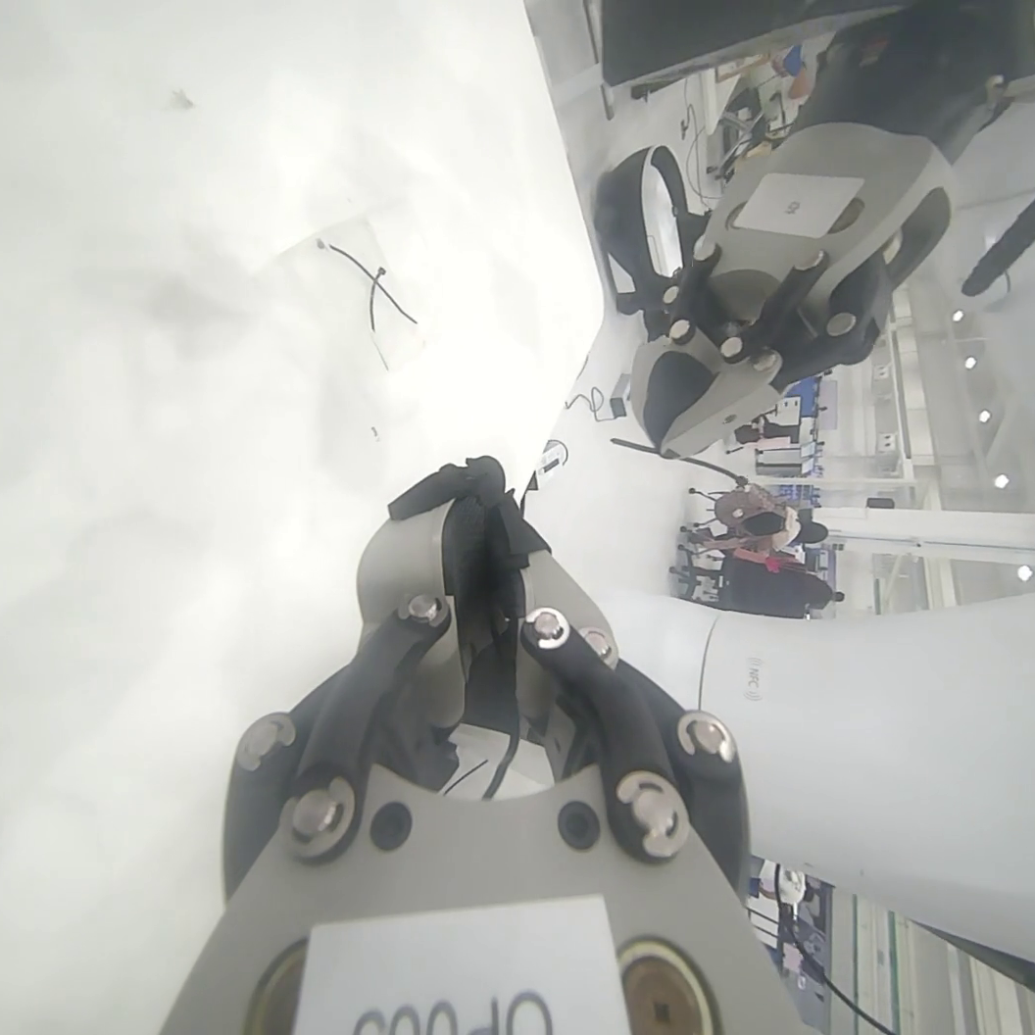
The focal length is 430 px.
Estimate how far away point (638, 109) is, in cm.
267.6
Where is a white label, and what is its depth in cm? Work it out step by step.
Position in the image: (535, 968)
Opposite edges: (306, 965), (616, 965)
Span in the image = 616 - 306 = 310 px
True span ≈ 3.5 cm
Depth = focal length × true span / span in the image = 430 × 3.5 / 310 = 4.9 cm
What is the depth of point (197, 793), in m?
0.260
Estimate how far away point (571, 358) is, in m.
0.631
